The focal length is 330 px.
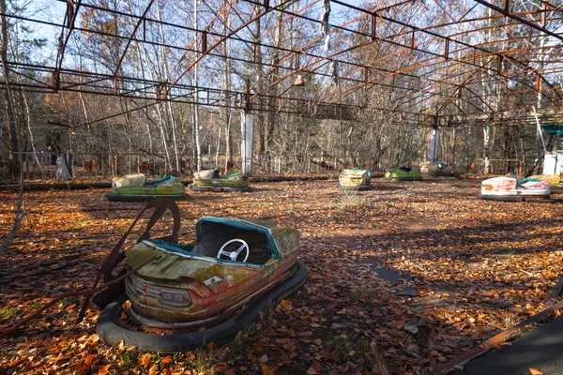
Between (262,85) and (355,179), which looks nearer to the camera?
(355,179)

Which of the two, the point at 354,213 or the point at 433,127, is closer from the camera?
the point at 354,213

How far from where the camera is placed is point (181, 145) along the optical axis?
18984mm

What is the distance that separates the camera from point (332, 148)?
21453 mm

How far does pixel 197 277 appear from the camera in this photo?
2080mm

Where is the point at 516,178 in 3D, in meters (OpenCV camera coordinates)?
(6.79, -0.26, 9.42)

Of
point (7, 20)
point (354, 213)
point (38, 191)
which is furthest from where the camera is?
point (7, 20)

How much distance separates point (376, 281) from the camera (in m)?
3.62

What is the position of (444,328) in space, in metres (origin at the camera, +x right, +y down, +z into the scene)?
(1.33, 1.16, 2.67)

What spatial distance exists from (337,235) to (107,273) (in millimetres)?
3778

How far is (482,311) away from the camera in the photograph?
116 inches

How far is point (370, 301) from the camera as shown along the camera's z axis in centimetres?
311

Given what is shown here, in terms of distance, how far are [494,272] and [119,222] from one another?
5.77 metres

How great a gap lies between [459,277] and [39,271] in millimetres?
4639

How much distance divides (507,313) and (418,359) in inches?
49.6

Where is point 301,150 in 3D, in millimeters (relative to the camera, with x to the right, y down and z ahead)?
(1185, -2176, 19156)

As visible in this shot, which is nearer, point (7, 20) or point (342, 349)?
point (342, 349)

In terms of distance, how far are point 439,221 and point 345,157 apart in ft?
40.2

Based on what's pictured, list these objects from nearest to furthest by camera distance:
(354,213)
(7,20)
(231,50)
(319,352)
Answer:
(319,352), (354,213), (7,20), (231,50)

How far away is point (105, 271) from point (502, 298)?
3.62 m

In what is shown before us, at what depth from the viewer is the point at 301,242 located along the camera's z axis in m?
4.96

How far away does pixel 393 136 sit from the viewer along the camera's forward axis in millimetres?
20078

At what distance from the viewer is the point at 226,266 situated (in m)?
2.29
